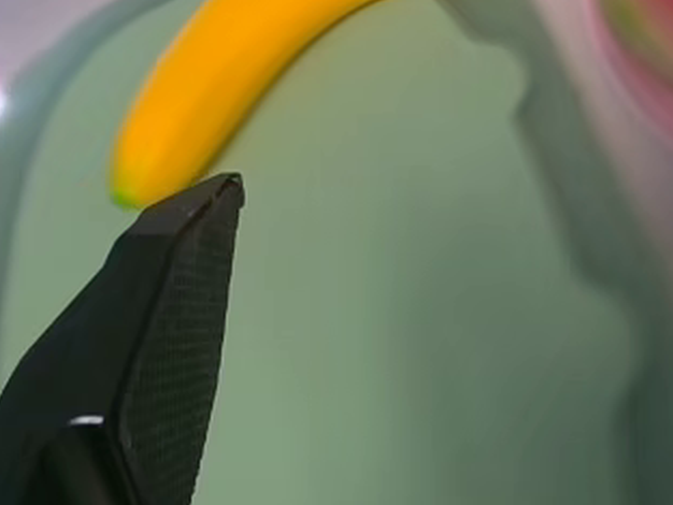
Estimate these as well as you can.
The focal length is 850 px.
The camera sees the surface at (581,91) at a depth of 10.0 inches.
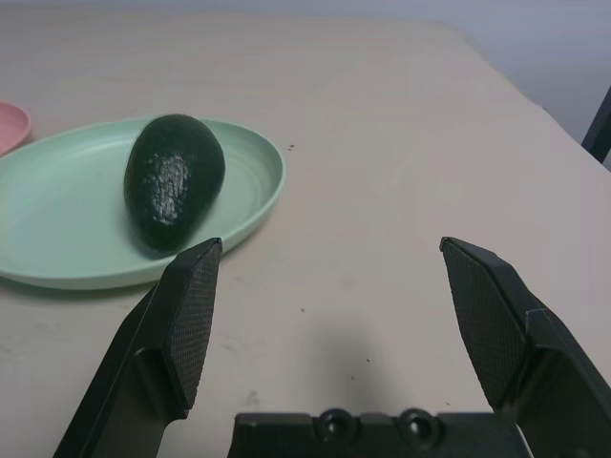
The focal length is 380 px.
The camera sees the surface at (213,199) at a depth of 9.2 inches.
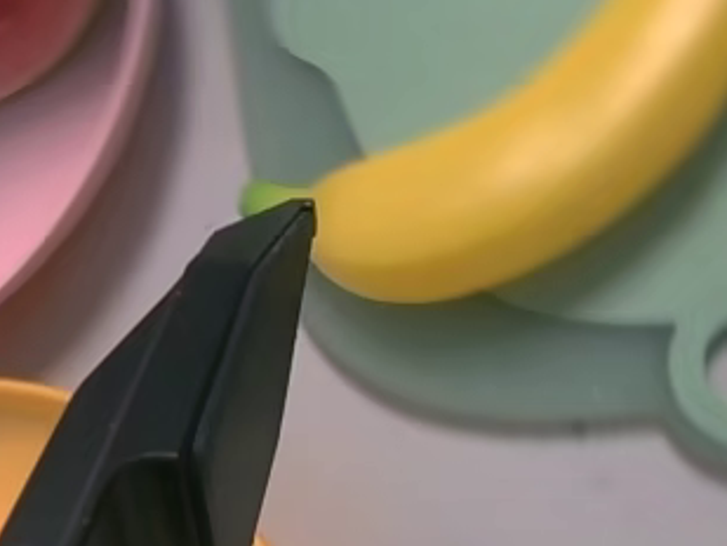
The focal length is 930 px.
The camera sees the surface at (556,163) at a depth of 7.2 inches.
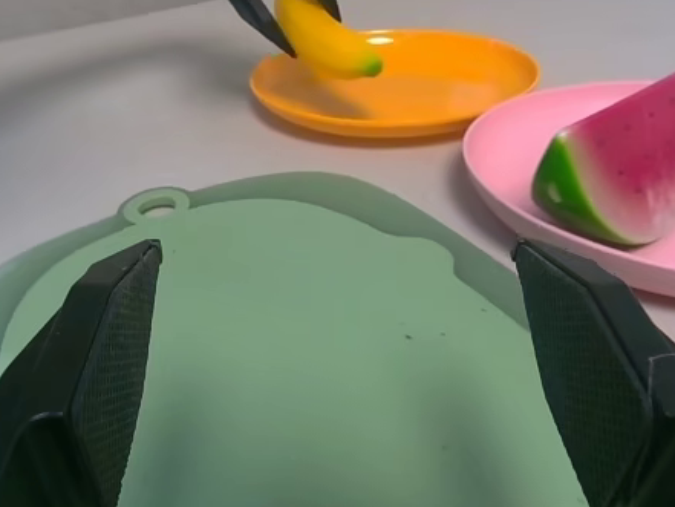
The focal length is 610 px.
The camera sees the surface at (100,342) at a depth of 3.5 inches.
